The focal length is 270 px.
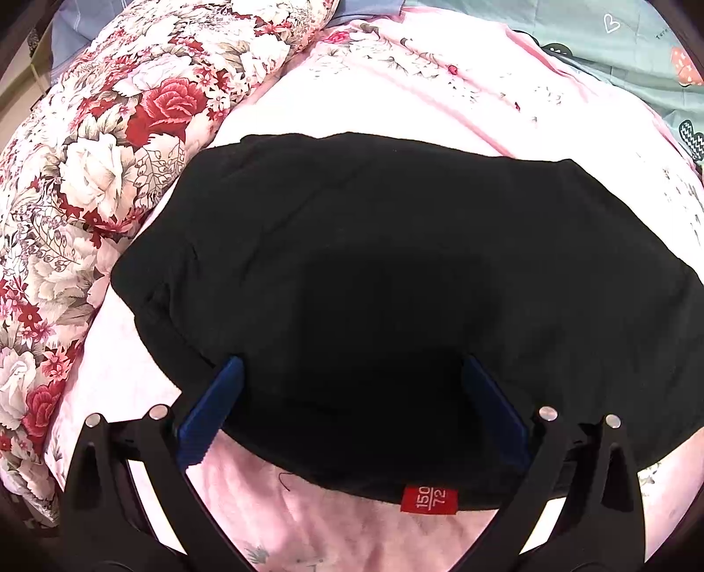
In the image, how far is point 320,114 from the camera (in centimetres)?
21.2

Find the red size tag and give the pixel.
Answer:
(429, 500)

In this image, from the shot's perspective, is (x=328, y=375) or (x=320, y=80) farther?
(x=320, y=80)

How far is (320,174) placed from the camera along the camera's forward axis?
0.136m

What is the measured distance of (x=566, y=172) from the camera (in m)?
0.149

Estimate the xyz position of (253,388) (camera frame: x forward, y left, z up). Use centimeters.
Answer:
(10.6, 4.3, -4.7)

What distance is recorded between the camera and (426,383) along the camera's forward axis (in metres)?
0.106

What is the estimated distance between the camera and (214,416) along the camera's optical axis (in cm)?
7.9

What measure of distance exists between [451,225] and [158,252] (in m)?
0.159

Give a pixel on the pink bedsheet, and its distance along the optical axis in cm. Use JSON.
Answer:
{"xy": [422, 88], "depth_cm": 22.3}

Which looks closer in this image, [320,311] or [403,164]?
[320,311]

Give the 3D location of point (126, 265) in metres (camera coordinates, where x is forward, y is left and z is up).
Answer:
(0.117, 0.130, 0.009)

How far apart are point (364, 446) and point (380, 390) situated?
0.026 meters

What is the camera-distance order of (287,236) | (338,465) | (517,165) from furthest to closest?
1. (517,165)
2. (287,236)
3. (338,465)

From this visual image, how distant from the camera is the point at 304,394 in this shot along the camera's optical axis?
106mm

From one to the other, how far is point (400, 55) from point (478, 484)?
16.51 inches

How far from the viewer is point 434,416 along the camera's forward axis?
10.1cm

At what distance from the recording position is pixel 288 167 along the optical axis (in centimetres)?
13.5

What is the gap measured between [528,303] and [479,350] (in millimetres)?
37

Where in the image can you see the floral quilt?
(88, 175)
